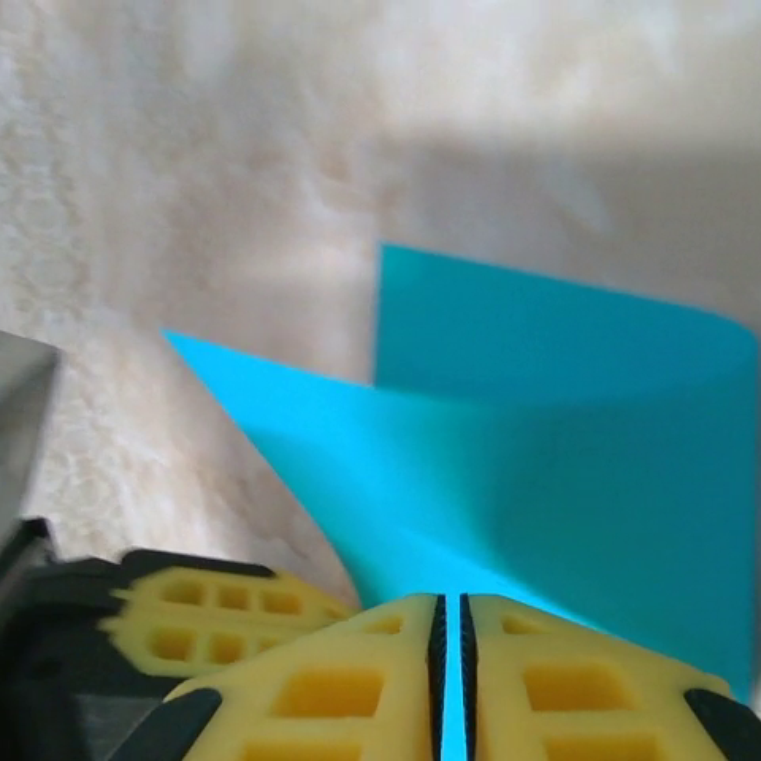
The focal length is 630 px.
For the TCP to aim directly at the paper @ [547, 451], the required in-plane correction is 1.6 centimeters to the right and 1.5 centimeters up.
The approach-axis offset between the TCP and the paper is 2.5 centimeters.
